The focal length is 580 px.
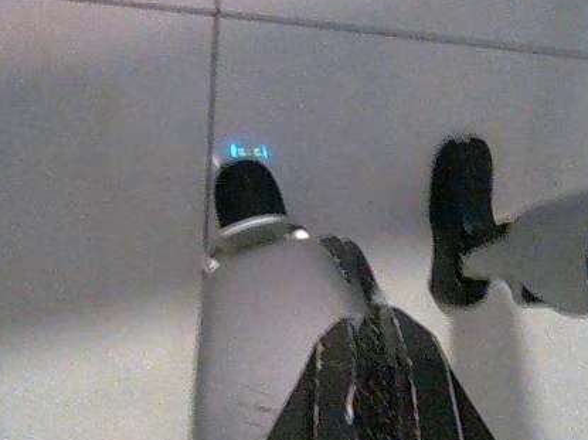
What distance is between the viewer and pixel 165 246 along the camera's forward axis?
1.998ft

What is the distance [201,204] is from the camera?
608mm

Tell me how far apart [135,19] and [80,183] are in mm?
172

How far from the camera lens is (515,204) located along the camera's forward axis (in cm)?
67.2

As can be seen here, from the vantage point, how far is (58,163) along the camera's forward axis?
0.579 m

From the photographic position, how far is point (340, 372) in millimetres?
84

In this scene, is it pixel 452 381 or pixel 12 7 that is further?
pixel 12 7

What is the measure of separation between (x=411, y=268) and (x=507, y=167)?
15.9cm

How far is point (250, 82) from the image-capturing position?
0.596 m

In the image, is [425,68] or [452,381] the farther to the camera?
[425,68]

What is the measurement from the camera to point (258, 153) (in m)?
0.608

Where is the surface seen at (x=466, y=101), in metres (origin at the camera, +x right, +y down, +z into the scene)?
(0.190, -0.131, 0.640)

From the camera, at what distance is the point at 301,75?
0.603 metres

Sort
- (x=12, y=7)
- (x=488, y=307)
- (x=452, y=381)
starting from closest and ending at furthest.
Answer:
(x=452, y=381) < (x=12, y=7) < (x=488, y=307)

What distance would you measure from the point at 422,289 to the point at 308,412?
608mm

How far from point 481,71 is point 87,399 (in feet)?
1.839

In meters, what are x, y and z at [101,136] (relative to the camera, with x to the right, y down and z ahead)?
(-0.194, -0.084, 0.581)

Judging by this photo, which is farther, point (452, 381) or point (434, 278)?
point (434, 278)

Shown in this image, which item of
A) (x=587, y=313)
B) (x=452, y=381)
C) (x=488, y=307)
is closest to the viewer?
(x=452, y=381)

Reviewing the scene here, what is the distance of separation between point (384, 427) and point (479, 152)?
0.587m

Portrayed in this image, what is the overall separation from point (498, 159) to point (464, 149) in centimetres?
6.1

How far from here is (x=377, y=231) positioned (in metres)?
0.644

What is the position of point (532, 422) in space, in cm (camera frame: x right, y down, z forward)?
(30.1, 25.6, 72.4)
